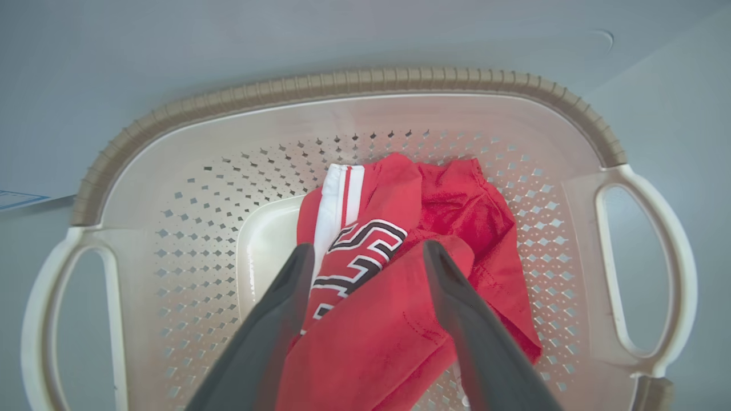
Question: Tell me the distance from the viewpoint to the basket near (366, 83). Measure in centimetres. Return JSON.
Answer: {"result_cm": 13.3}

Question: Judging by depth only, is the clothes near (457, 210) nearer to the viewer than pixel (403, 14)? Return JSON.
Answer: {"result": false}

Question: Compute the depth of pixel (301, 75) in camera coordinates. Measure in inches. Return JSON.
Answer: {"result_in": 5.2}

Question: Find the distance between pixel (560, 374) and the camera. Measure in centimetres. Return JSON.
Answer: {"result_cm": 15.7}

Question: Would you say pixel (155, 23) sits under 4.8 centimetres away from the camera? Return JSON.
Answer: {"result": false}

